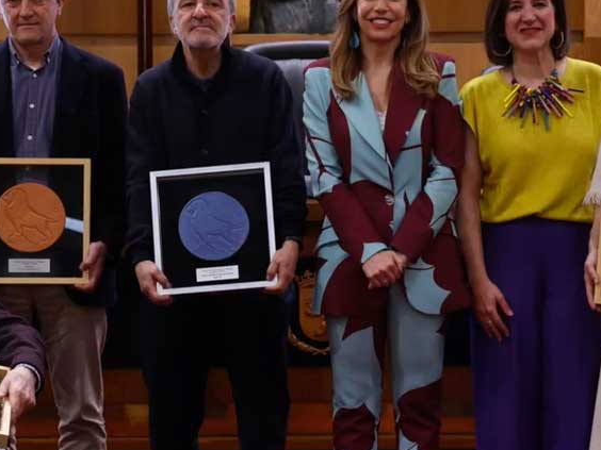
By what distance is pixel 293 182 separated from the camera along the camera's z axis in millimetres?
3947

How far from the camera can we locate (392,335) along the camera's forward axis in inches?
151

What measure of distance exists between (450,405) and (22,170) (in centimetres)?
193

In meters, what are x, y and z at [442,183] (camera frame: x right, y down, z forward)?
(0.33, -0.09, 3.73)

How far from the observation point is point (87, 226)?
3.94 m

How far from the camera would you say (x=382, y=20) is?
12.4 feet

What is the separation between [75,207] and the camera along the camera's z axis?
155 inches

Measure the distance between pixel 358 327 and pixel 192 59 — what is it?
77 cm

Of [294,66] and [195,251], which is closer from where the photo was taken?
[195,251]

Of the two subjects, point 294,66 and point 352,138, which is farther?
point 294,66

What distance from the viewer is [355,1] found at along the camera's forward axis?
3797 millimetres

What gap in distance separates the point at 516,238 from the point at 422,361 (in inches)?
14.1

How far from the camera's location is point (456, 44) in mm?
6871

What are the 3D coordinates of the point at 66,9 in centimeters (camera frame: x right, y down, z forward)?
(-96, -89, 678)

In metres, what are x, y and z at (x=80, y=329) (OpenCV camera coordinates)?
(-0.55, 0.26, 4.07)

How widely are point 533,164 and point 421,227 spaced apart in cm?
30

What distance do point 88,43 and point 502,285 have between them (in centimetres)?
345

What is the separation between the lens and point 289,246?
12.6ft

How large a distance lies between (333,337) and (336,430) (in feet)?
0.72

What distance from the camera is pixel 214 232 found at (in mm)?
3813
